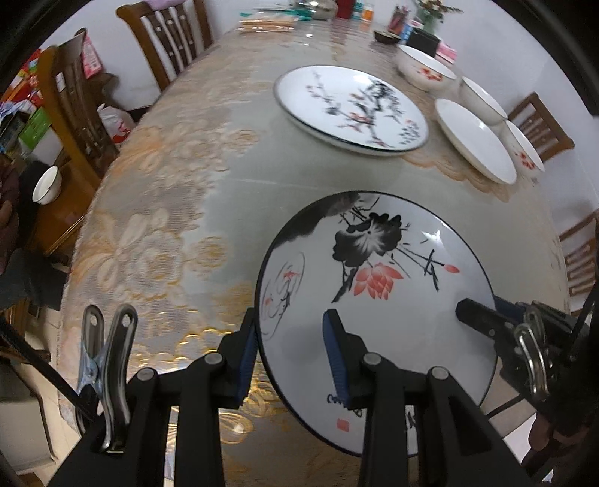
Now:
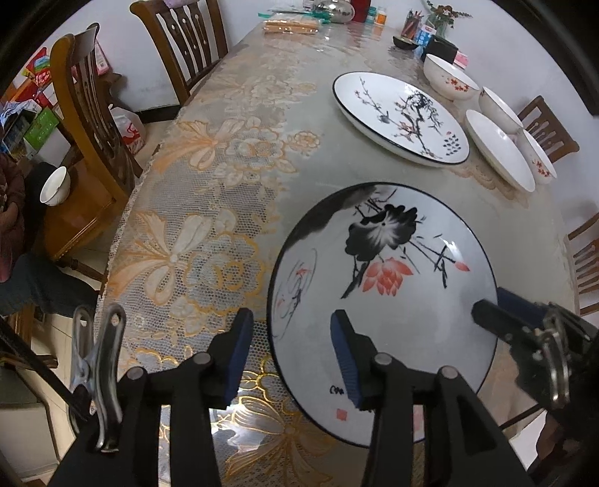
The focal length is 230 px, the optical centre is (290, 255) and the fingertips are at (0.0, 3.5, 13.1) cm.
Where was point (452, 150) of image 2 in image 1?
[409, 139]
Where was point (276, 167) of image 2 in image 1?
[210, 166]
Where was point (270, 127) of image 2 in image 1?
[214, 128]
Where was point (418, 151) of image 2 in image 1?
[362, 141]
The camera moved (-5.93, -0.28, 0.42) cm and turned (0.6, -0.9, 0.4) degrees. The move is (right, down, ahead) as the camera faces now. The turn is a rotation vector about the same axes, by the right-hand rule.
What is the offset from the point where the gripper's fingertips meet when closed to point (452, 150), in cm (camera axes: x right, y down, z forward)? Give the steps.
Same point in image 1: (409, 139)
Lens distortion: too large to triangulate
Depth ≈ 20.4 cm
Right of the camera ≈ 19.5 cm
Down from the camera ≈ -12.7 cm
From the fingertips = (right, down, depth) - fingertips = (19.5, -12.7, 20.4) - (0.0, 3.5, 13.1) = (19.5, -16.2, 7.3) cm
Between the fingers? no
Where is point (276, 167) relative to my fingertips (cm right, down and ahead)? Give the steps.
Same point in image 1: (210, 166)
Lens distortion: too large to triangulate
Depth ≈ 19.0 cm
Right of the camera ≈ -1.2 cm
Down from the camera ≈ -7.7 cm
From the fingertips = (right, down, depth) - fingertips = (-1.2, -7.7, 19.0) - (0.0, 3.5, 13.1) = (-1.2, -11.2, 5.9) cm
Between the fingers? no
